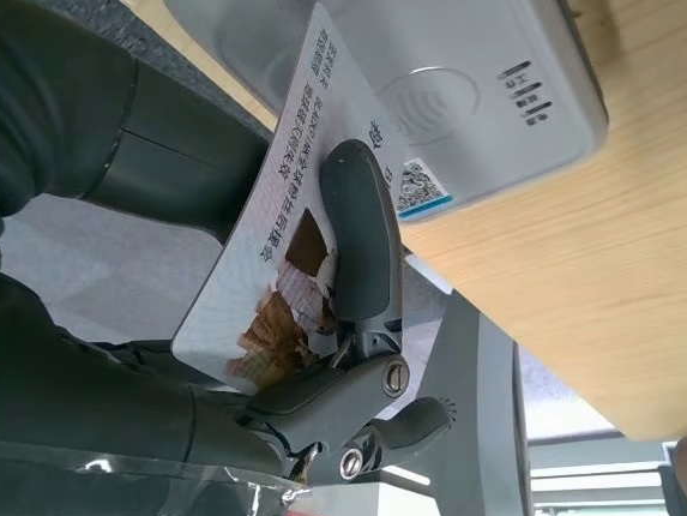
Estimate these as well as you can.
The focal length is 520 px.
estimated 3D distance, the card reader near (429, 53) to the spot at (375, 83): 2 cm
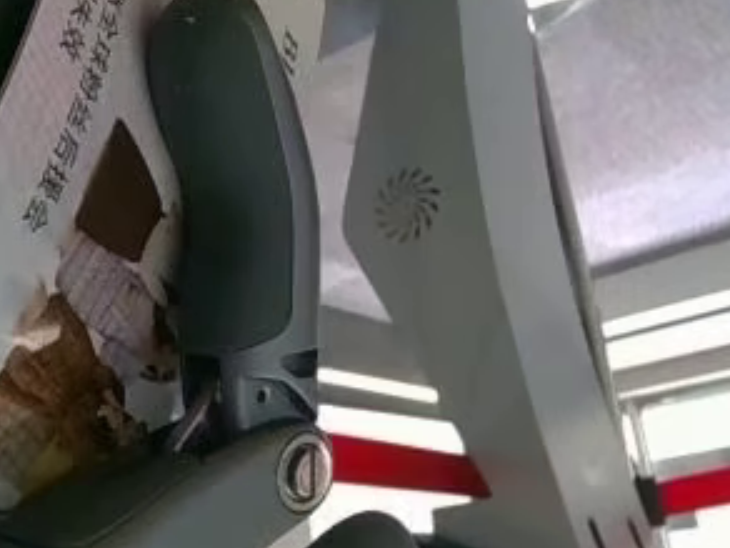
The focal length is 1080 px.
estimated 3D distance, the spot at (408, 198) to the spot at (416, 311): 13 cm
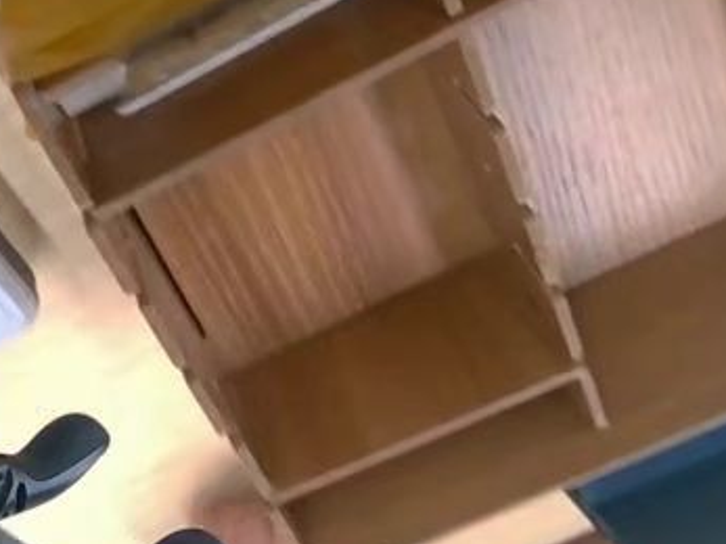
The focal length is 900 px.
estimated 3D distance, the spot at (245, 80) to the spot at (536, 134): 10 cm
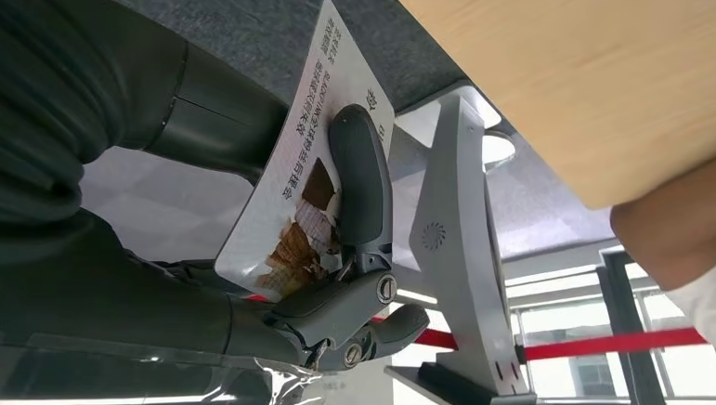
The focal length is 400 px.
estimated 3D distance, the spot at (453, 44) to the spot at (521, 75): 6 cm
